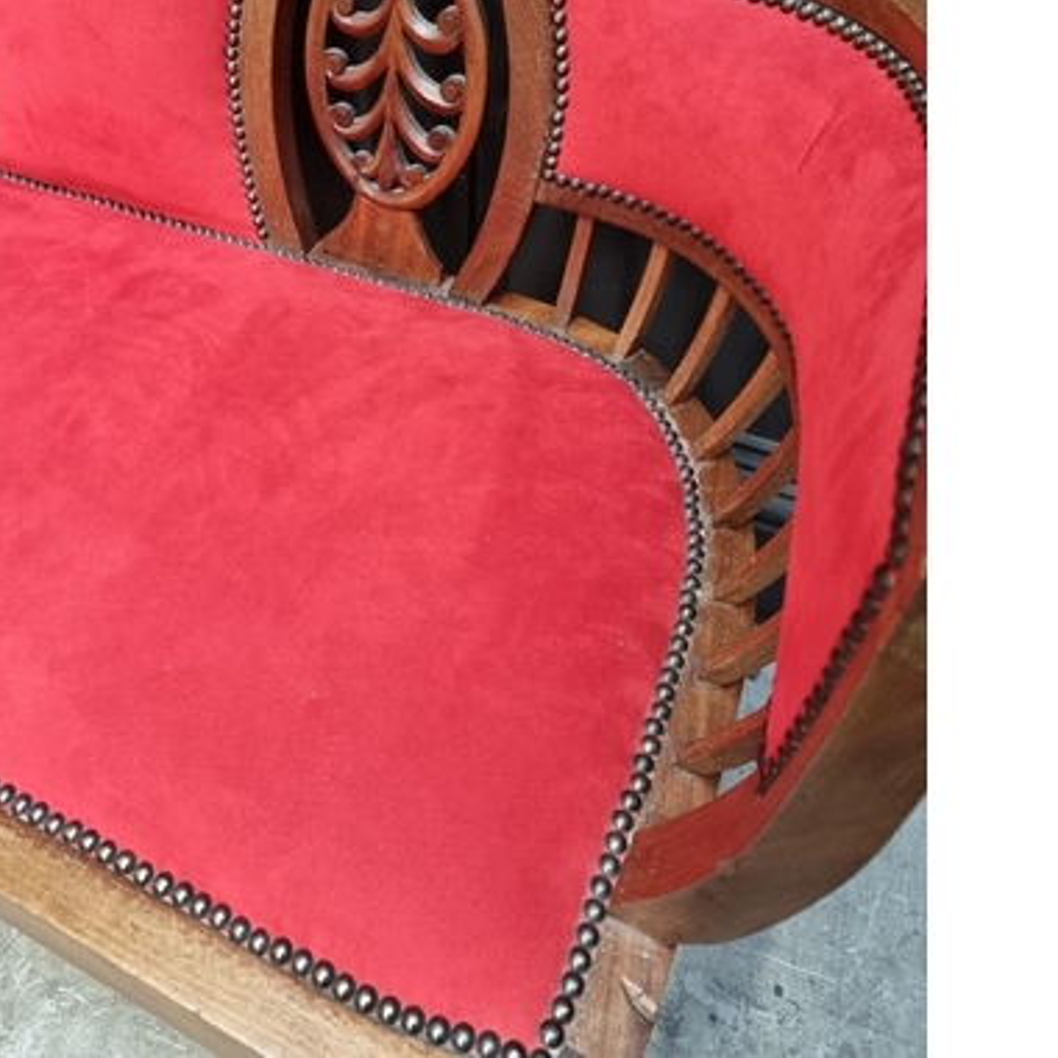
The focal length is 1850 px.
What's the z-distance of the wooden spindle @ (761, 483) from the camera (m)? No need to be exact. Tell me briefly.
About 1.2 meters.
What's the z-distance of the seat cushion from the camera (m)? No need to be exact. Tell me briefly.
About 1.1 meters.
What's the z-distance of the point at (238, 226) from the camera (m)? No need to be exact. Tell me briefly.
About 1.5 meters.
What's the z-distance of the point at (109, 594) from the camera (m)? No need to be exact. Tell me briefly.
About 1.1 meters.
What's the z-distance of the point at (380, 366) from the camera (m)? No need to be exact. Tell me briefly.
About 1.3 meters.
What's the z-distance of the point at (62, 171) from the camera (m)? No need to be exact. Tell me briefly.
About 1.6 meters.
